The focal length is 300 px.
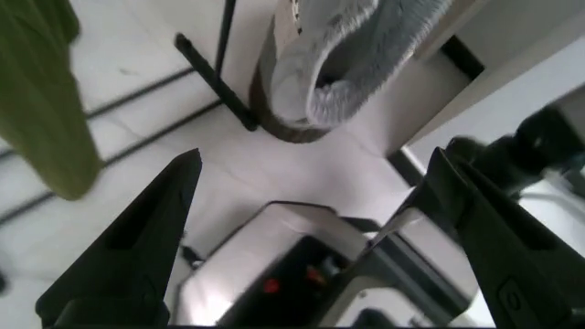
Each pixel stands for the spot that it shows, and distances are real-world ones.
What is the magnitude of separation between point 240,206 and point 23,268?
1.655ft

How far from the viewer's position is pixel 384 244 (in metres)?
0.421

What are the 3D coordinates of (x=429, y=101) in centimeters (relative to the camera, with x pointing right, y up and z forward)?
(61.9, 28.5, 131.9)

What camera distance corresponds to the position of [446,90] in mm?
1396

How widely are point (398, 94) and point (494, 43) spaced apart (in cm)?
53.6

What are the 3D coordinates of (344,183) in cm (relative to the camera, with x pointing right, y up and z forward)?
(18.0, -5.9, 99.8)

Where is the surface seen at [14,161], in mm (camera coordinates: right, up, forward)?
(-671, 10, 713)

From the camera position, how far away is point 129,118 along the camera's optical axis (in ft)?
2.776

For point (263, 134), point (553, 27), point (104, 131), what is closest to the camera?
point (104, 131)

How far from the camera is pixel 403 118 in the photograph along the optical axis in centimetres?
122.0

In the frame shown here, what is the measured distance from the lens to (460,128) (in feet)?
3.102

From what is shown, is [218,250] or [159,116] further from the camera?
[159,116]

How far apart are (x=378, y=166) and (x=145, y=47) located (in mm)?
882

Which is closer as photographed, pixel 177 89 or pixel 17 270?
pixel 17 270

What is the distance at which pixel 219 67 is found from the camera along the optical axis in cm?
88.6

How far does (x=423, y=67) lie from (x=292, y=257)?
1214 mm

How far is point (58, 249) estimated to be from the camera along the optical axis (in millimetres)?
683

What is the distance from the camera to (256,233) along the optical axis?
59.9 cm

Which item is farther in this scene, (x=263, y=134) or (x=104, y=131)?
(x=263, y=134)

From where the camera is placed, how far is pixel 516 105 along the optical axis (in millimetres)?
788

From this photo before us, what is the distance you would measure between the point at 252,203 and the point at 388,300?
552mm

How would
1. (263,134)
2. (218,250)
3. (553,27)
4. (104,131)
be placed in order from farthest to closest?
(553,27), (263,134), (104,131), (218,250)

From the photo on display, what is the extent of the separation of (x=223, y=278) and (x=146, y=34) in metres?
0.843
